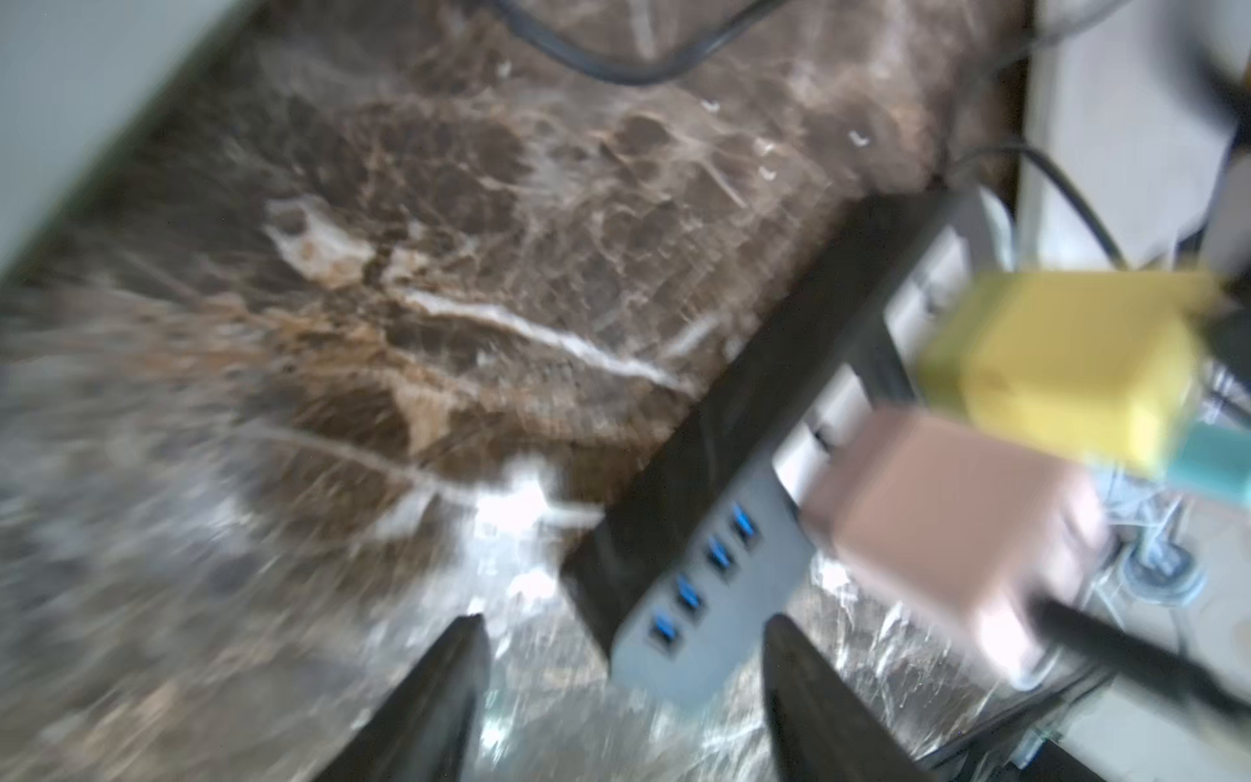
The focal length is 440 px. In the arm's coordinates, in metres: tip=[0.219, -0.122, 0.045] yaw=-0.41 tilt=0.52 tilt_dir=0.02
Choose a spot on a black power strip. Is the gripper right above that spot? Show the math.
Black power strip: pixel (688, 565)
Going straight down, the gripper lands at: (587, 587)
Error right in the image ≈ 0.021 m
Error up in the image ≈ 0.007 m
Image right, in the arm's axes = (cos(yaw), sin(yaw)) = (cos(-0.41), sin(-0.41)) = (0.917, -0.399)
Image up, in the arm's axes = (-sin(yaw), cos(yaw)) = (0.399, 0.917)
Move = error right * image right + error up * image up = 0.021 * (0.917, -0.399) + 0.007 * (0.399, 0.917) = (0.022, -0.002) m
Target = tip + move = (0.219, -0.122) + (0.022, -0.002) = (0.241, -0.124) m
Distance to move = sqrt(0.022^2 + (-0.002)^2) = 0.022 m
Lined up (within 0.02 m)? 0.022 >= 0.02, so no
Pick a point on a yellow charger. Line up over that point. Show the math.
Yellow charger: pixel (1062, 356)
Going straight down, the gripper lands at: (587, 587)
Error right in the image ≈ 0.095 m
Error up in the image ≈ 0.055 m
Image right, in the arm's axes = (cos(yaw), sin(yaw)) = (cos(-0.41), sin(-0.41)) = (0.917, -0.399)
Image up, in the arm's axes = (-sin(yaw), cos(yaw)) = (0.399, 0.917)
Move = error right * image right + error up * image up = 0.095 * (0.917, -0.399) + 0.055 * (0.399, 0.917) = (0.109, 0.013) m
Target = tip + move = (0.219, -0.122) + (0.109, 0.013) = (0.328, -0.109) m
Distance to move = sqrt(0.109^2 + 0.013^2) = 0.110 m
Lined up before the move (within 0.02 m)? 0.110 >= 0.02, so no
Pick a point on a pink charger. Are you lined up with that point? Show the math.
Pink charger: pixel (958, 519)
Going straight down, the gripper lands at: (587, 587)
Error right in the image ≈ 0.064 m
Error up in the image ≈ 0.025 m
Image right, in the arm's axes = (cos(yaw), sin(yaw)) = (cos(-0.41), sin(-0.41)) = (0.917, -0.399)
Image up, in the arm's axes = (-sin(yaw), cos(yaw)) = (0.399, 0.917)
Move = error right * image right + error up * image up = 0.064 * (0.917, -0.399) + 0.025 * (0.399, 0.917) = (0.069, -0.003) m
Target = tip + move = (0.219, -0.122) + (0.069, -0.003) = (0.288, -0.125) m
Distance to move = sqrt(0.069^2 + (-0.003)^2) = 0.069 m
Lined up (within 0.02 m)? 0.069 >= 0.02, so no
